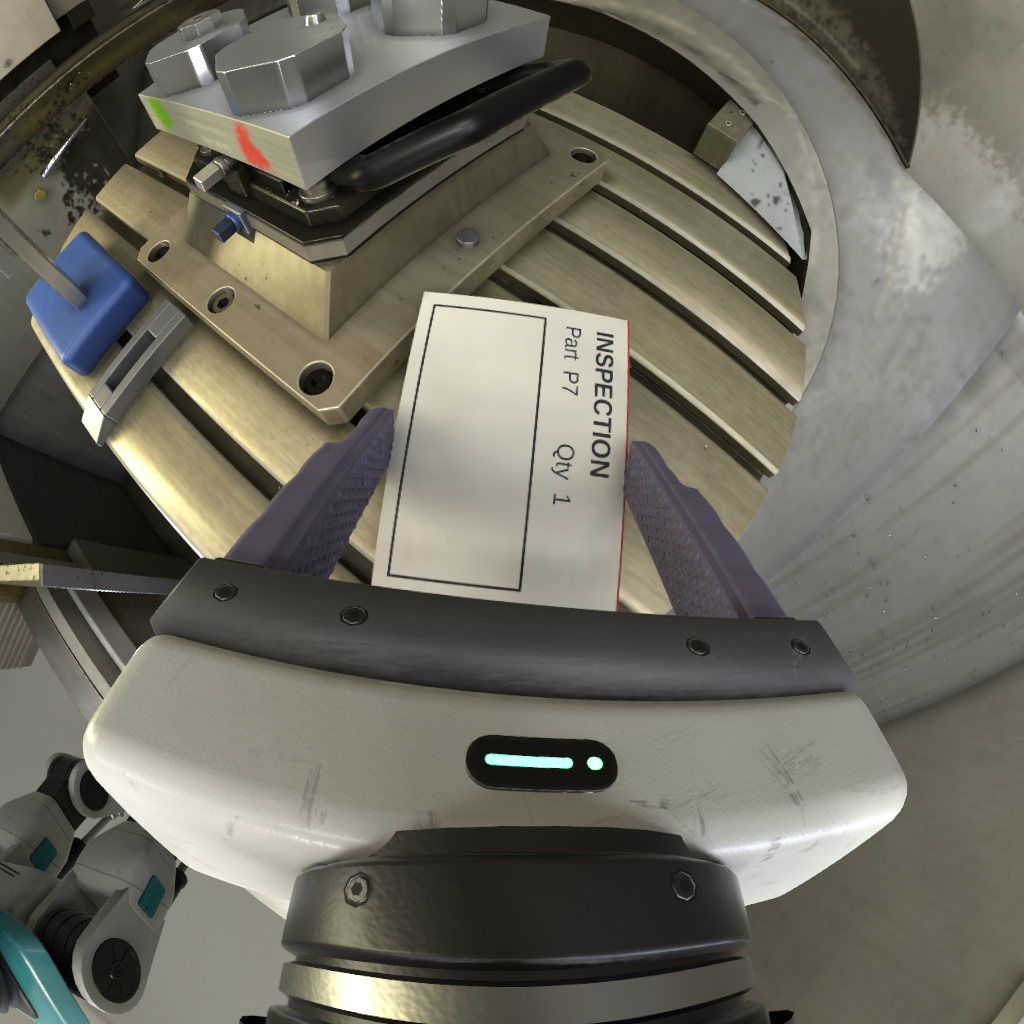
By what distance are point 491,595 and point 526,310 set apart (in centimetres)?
13.9

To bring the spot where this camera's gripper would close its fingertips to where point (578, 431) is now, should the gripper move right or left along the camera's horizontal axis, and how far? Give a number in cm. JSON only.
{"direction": "right", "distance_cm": 3.1}

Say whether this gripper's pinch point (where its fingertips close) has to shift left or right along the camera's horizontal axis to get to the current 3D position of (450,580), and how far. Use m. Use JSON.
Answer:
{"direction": "left", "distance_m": 0.025}

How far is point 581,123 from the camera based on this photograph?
31.3 centimetres

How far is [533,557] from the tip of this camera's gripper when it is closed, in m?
0.05

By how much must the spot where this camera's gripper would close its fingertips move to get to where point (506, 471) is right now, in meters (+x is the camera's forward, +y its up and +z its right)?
(-0.002, -0.011, -0.002)

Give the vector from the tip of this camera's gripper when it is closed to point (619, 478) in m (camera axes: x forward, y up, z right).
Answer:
(0.002, -0.013, 0.049)

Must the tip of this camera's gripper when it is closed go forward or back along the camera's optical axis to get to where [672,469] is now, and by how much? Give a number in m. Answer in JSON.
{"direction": "forward", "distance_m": 0.052}

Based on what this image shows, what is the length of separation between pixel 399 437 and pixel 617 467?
3.89 inches

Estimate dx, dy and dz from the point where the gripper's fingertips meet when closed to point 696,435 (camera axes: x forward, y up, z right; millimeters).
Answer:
(58, 17, 111)

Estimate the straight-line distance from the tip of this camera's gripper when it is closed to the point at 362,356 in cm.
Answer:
9.9

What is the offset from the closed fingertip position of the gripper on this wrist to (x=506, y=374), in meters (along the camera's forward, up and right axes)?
(0.006, 0.036, -0.002)

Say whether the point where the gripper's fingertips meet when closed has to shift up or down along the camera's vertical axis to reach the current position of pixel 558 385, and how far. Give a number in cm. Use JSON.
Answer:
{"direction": "up", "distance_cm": 3.1}

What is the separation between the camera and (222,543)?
8.99 inches

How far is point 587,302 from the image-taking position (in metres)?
0.27

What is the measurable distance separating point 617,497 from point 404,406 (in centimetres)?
10.4

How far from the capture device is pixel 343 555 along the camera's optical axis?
10.02 inches

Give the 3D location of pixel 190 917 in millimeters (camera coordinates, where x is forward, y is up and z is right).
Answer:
(811, -1249, -990)

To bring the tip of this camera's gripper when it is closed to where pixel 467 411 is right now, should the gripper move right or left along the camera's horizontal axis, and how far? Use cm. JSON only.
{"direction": "left", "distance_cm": 2.0}

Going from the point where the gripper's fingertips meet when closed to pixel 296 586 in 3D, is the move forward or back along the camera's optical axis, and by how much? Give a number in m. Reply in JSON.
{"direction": "back", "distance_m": 0.132}
